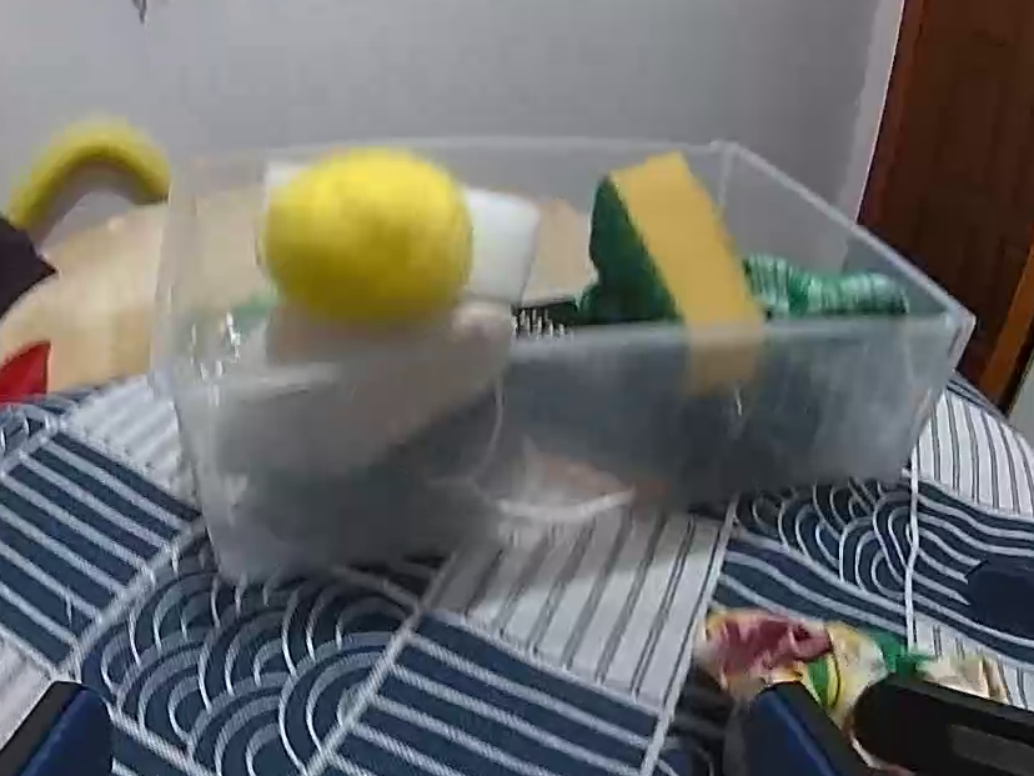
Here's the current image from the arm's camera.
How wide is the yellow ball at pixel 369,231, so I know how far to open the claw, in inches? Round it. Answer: 2 in
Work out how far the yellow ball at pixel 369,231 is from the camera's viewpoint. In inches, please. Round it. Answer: 6 in
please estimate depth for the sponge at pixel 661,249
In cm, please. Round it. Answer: 20 cm
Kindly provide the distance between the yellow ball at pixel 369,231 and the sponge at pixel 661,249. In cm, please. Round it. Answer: 9 cm
